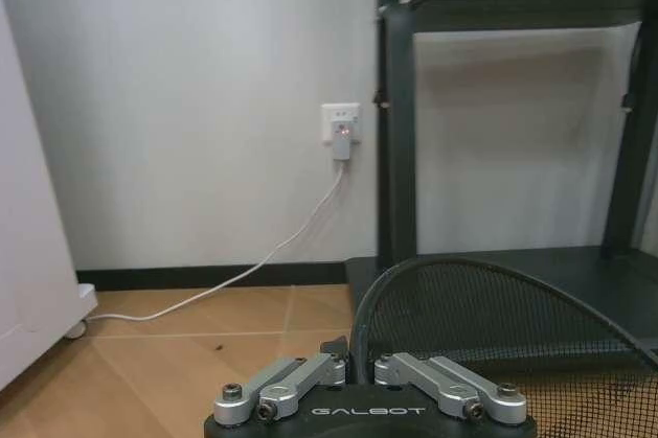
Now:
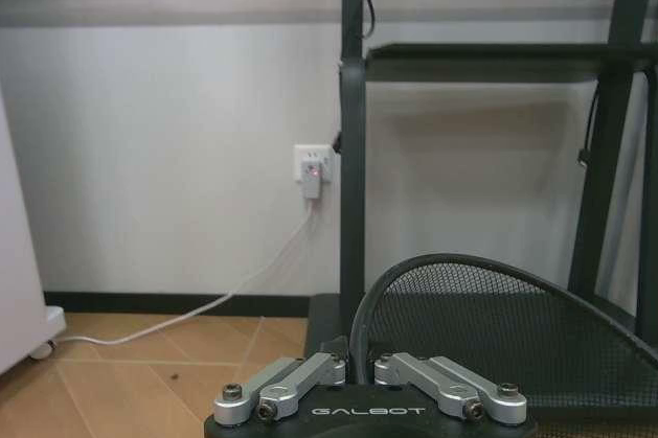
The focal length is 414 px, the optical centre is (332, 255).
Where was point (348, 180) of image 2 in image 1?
[398, 133]
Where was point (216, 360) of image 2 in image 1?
[257, 329]
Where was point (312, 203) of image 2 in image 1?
[343, 165]
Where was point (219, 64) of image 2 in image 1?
[239, 19]
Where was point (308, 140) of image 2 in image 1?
[336, 99]
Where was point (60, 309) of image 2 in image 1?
[91, 287]
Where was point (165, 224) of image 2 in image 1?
[189, 194]
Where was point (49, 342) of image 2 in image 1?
[83, 321]
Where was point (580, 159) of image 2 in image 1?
[623, 105]
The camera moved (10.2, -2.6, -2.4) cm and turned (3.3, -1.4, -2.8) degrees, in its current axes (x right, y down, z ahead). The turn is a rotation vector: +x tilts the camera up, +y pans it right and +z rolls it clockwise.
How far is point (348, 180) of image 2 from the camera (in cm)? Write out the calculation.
Match in image 1: (398, 133)
Lens distortion: small
Without the rotation = (398, 133) rotated by (-3.3, 1.4, 2.8) degrees = (413, 162)
Disparity in x = 413 - 348 = 65 px
Pixels from centre = 413 - 332 = 81 px
Depth = (focal length * move right - pixels from centre * move ahead) / disparity = (414 * 10.2 - 81 * (-2.4)) / 65 = (4222.8 - (-194.4)) / 65 = 4417.2 / 65 = 68.0 cm
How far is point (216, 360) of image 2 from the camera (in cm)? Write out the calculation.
Match in image 1: (257, 329)
Lens distortion: small
Without the rotation = (257, 329) rotated by (-3.3, 1.4, 2.8) degrees = (262, 350)
Disparity in x = 262 - 216 = 46 px
Pixels from centre = 262 - 332 = -70 px
Depth = (focal length * move right - pixels from centre * move ahead) / disparity = (414 * 10.2 - (-70) * (-2.4)) / 46 = (4222.8 - 168) / 46 = 4054.8 / 46 = 88.1 cm
